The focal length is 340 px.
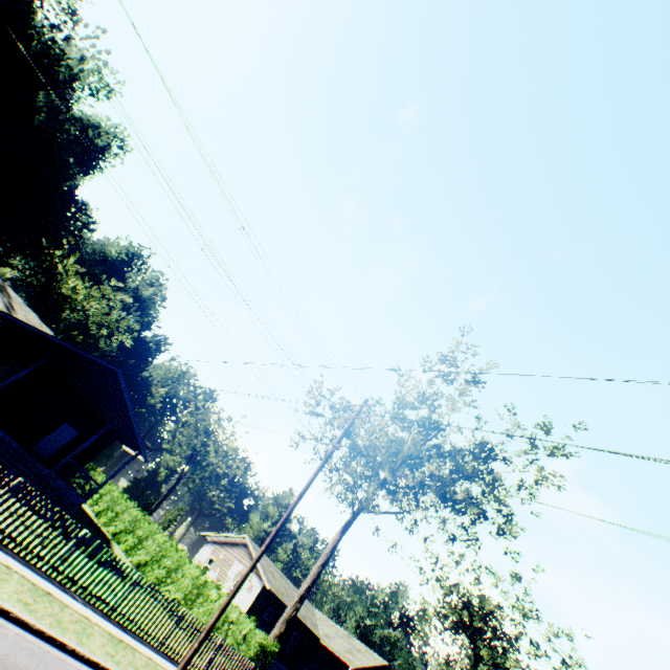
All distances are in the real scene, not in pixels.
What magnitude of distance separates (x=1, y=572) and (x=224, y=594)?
1427cm

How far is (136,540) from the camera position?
77.6 feet

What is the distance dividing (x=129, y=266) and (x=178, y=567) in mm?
70102

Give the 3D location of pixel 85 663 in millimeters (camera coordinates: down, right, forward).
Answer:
(7164, -5450, 7312)

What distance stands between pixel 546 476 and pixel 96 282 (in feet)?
254

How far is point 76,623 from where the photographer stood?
27.0 ft

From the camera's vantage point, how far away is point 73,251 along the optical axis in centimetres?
6825

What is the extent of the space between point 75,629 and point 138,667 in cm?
229

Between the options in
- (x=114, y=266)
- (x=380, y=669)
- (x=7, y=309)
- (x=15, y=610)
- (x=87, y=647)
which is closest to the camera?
(x=15, y=610)

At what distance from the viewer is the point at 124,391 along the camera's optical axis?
20.0 m

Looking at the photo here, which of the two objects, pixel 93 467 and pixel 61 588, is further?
pixel 93 467

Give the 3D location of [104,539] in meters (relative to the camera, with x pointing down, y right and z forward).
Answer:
(13.50, -15.22, 22.09)

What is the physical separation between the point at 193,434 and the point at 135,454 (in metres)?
50.2

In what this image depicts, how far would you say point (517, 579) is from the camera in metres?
37.3

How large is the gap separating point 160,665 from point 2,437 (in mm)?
13430

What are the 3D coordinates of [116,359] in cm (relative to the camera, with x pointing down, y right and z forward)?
(410, -3641, 5588)

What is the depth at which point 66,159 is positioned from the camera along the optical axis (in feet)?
136

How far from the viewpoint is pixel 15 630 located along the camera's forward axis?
20.8ft

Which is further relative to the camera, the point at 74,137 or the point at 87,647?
the point at 74,137

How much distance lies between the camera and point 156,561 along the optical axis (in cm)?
2158

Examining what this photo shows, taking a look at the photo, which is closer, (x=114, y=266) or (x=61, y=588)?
(x=61, y=588)

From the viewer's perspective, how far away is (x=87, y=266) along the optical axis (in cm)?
6581

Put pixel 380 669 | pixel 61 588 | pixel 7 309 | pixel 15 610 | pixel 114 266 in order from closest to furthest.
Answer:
pixel 15 610 → pixel 61 588 → pixel 7 309 → pixel 380 669 → pixel 114 266
